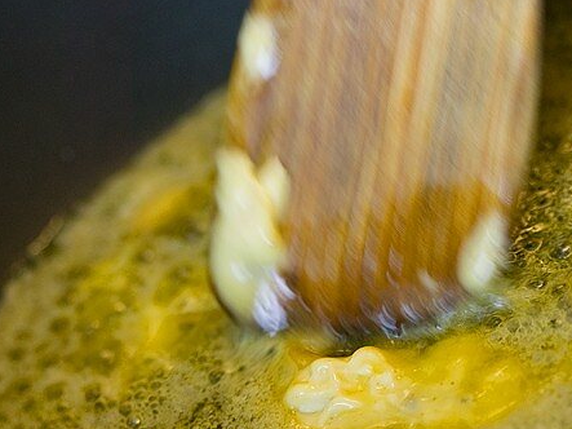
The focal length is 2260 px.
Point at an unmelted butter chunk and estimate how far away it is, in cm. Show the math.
Location: (409, 388)
Edge pixels: (286, 399), (527, 376)
Span in the image = √((527 − 286)² + (399 − 376)²) = 242 px
Real span ≈ 4.3 cm
Distance from the camera = focal length × real span / span in the image = 2260 × 4.3 / 242 = 40.2 cm
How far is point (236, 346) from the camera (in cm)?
42.7
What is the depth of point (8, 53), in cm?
44.3
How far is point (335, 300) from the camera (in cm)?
41.8
